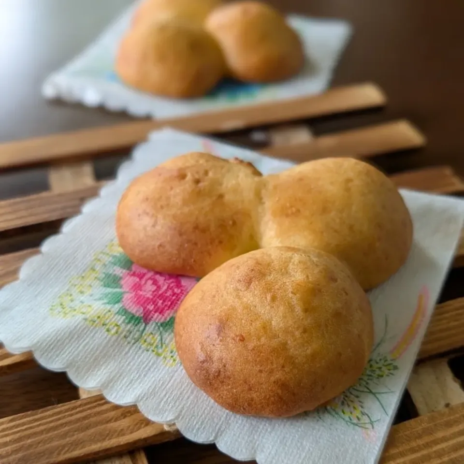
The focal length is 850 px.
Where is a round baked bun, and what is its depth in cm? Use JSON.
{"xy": [275, 331], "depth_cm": 24.8}
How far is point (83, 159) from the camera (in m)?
0.369
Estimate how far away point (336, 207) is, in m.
0.279
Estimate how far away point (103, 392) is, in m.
0.262
